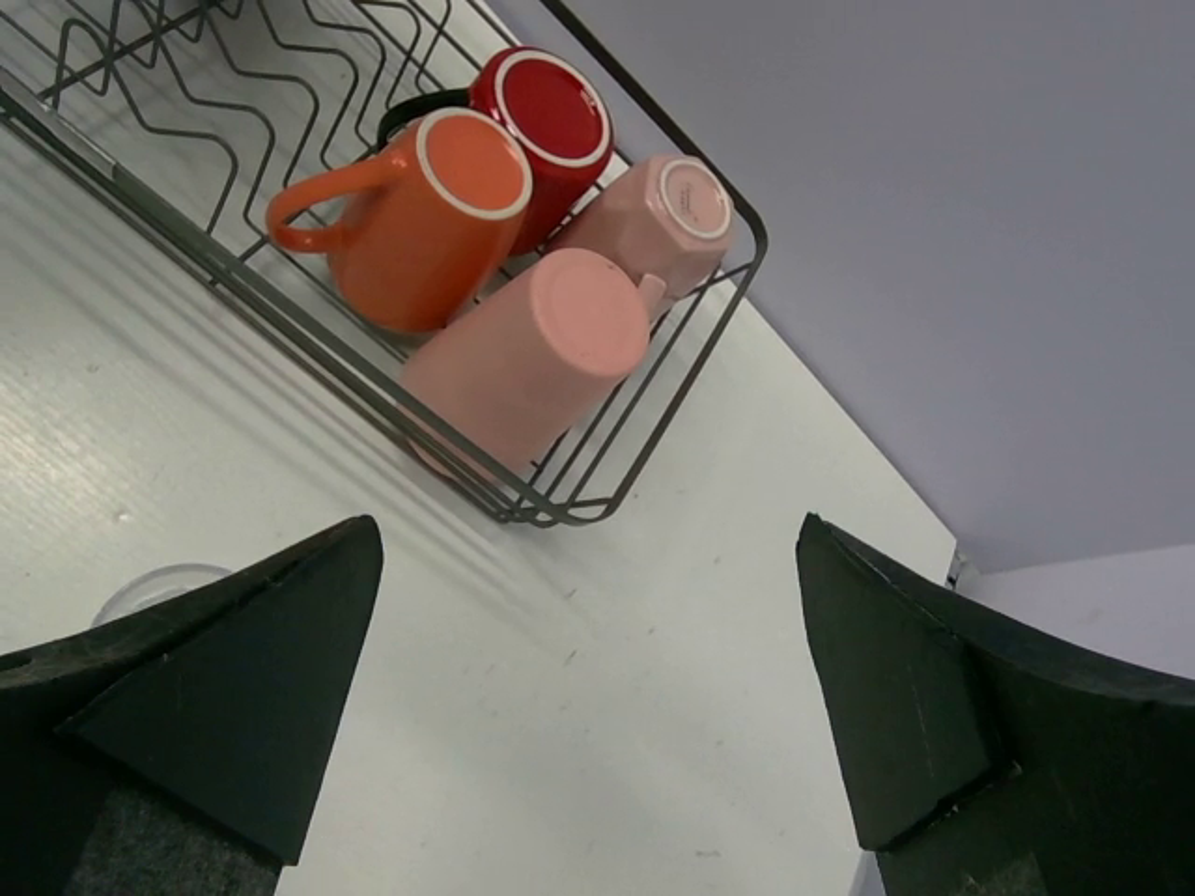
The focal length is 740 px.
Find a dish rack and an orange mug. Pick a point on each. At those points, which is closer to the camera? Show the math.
Dish rack: at (180, 111), depth ≈ 39.5 cm
Orange mug: at (424, 232), depth ≈ 33.4 cm
Comparison: 33.4 < 39.5
Closer: orange mug
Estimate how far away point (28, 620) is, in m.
0.303
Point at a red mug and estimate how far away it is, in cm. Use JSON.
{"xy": [525, 88], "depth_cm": 38.7}
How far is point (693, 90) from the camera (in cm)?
50.7
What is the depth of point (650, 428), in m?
0.515
